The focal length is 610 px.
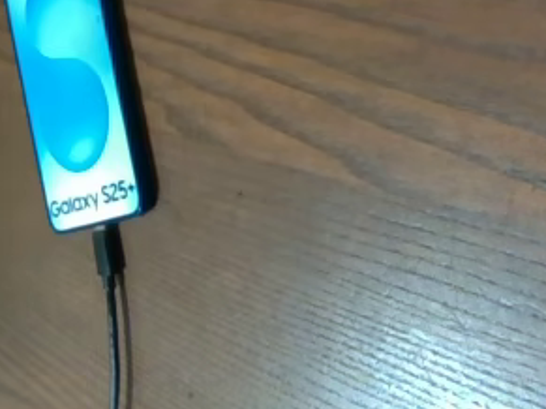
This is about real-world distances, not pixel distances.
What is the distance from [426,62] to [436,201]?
46 millimetres

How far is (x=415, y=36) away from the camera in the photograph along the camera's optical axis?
0.206 m

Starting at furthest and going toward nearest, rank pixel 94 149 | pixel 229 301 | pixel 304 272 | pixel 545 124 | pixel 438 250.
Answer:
pixel 94 149 → pixel 229 301 → pixel 304 272 → pixel 438 250 → pixel 545 124

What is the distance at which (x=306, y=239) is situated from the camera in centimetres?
23.7

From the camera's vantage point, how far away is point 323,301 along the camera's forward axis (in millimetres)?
236

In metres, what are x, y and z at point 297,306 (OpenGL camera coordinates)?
(0.010, -0.041, -0.243)

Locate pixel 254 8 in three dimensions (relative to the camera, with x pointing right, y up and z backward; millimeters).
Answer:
(-8, 76, -241)

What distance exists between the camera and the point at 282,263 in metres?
0.245

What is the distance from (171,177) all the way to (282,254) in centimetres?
6.6

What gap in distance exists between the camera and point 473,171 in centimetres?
20.0

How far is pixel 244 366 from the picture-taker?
0.262 metres

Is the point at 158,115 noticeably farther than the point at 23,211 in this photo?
No

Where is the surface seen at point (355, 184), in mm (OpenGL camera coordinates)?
(30, 7, -224)

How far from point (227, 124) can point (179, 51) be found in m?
0.041

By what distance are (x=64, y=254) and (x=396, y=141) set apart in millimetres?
196

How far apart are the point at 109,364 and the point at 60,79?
0.482 ft

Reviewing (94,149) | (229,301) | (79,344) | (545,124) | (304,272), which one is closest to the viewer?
(545,124)

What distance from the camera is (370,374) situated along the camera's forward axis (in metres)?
0.228

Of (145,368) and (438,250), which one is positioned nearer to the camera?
(438,250)

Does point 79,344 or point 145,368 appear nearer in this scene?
point 145,368

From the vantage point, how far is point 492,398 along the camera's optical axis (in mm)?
203

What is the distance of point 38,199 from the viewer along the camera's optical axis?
0.333 m

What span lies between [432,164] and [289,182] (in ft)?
0.188
